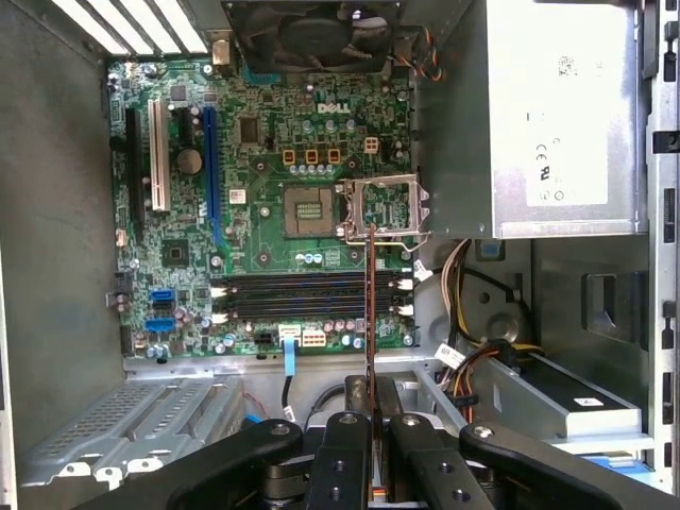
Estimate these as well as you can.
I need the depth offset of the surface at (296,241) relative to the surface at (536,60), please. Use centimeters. approx. 13.9 cm
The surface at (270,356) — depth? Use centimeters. approx. 36.2 cm
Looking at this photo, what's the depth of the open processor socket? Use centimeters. approx. 34.6 cm
